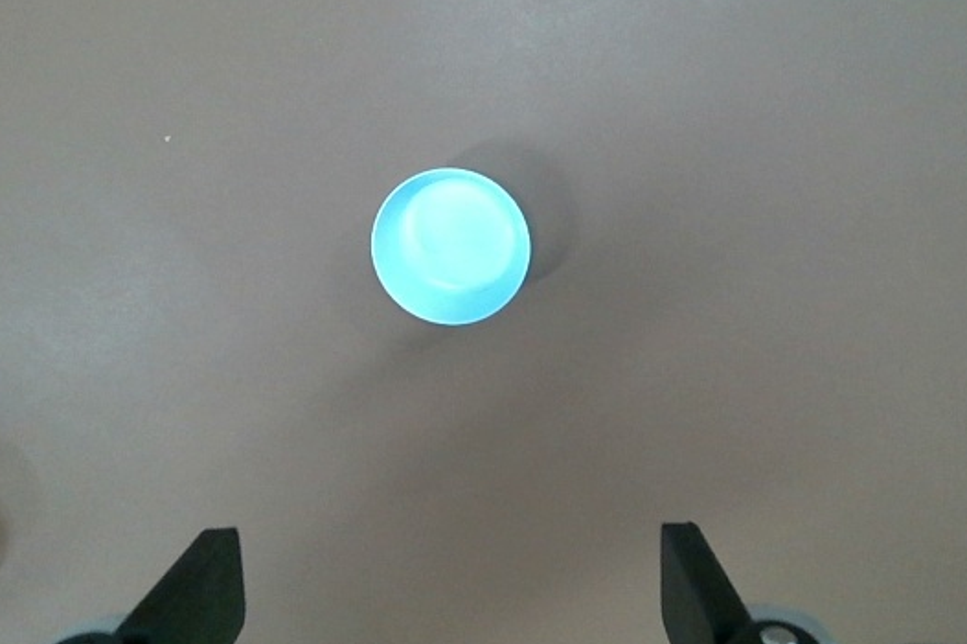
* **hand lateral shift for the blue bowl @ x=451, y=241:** left 2.4 cm
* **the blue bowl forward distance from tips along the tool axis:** 41.9 cm
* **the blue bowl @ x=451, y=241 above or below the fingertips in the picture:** above
